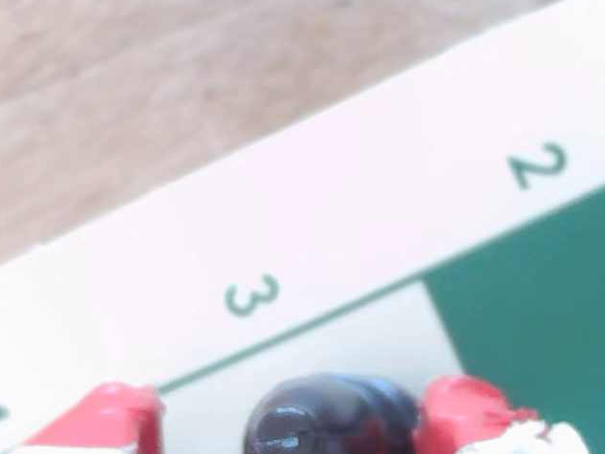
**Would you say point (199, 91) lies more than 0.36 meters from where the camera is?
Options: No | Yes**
No

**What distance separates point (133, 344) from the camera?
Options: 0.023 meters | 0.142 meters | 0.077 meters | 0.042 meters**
0.142 meters

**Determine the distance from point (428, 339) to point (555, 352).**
0.015 meters.

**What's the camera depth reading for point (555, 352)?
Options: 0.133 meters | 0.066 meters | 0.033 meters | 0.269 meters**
0.133 meters

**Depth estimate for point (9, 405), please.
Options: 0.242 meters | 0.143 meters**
0.143 meters

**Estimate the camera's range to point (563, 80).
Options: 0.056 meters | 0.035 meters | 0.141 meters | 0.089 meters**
0.141 meters

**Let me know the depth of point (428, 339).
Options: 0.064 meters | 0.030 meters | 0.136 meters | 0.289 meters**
0.136 meters

